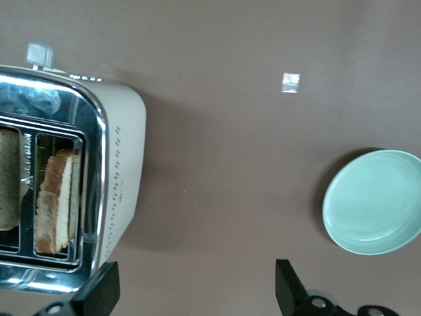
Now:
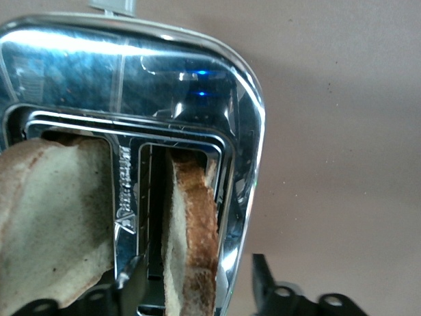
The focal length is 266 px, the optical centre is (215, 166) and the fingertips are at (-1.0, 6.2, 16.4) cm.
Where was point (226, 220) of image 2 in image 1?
[86, 180]
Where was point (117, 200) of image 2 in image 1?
[22, 167]
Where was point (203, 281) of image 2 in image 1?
[50, 199]
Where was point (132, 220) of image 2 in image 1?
[31, 180]
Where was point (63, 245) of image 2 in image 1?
out of view
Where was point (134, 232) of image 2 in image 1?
[32, 189]
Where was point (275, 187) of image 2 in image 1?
[178, 194]
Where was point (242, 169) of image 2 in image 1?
[93, 150]
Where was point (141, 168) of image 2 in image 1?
[39, 148]
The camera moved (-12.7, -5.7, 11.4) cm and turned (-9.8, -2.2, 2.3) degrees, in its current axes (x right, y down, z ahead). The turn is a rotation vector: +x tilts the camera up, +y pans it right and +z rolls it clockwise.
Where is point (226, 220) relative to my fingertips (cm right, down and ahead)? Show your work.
Same point in image 1: (86, 180)
Lens distortion: small
With the camera's turn undone = (86, 180) rotated by (9.8, 2.2, -2.3) degrees = (98, 139)
Shift in x = 98 − 226 = -128 px
Pixels from centre = 98 − 215 = -117 px
Depth = (focal length × move right − pixels from centre × move ahead) ÷ shift = (266 × (-12.7) − (-117) × 11.4) ÷ (-128) = (-3378.2 − (-1333.8)) ÷ (-128) = -2044.4 ÷ (-128) = 16.0 cm
Right of the camera = (x − centre x) × depth ÷ focal length = (226 − 215) × 16.0 ÷ 266 = 0.7 cm
Down from the camera = (y − centre y) × depth ÷ focal length = (220 − 166) × 16.0 ÷ 266 = 3.2 cm
From the fingertips = (right, down, depth) − fingertips = (0.7, 3.2, 16.0) − (-1.0, 6.2, 16.4) = (1.7, -3.0, -0.4) cm
Would the fingertips close on that exact spot? no
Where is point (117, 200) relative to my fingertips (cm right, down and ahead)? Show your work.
Same point in image 1: (22, 167)
Lens distortion: small
With the camera's turn undone = (22, 167) rotated by (9.8, 2.2, -2.3) degrees = (34, 129)
Shift in x = 34 − 117 = -83 px
Pixels from centre = 34 − 215 = -181 px
Depth = (focal length × move right − pixels from centre × move ahead) ÷ shift = (266 × (-12.7) − (-181) × 11.4) ÷ (-83) = (-3378.2 − (-2063.4)) ÷ (-83) = -1314.8 ÷ (-83) = 15.8 cm
Right of the camera = (x − centre x) × depth ÷ focal length = (117 − 215) × 15.8 ÷ 266 = -5.8 cm
Down from the camera = (y − centre y) × depth ÷ focal length = (200 − 166) × 15.8 ÷ 266 = 2.0 cm
From the fingertips = (right, down, depth) − fingertips = (-5.8, 2.0, 15.8) − (-1.0, 6.2, 16.4) = (-4.8, -4.2, -0.6) cm
Would the fingertips close on that exact spot? no
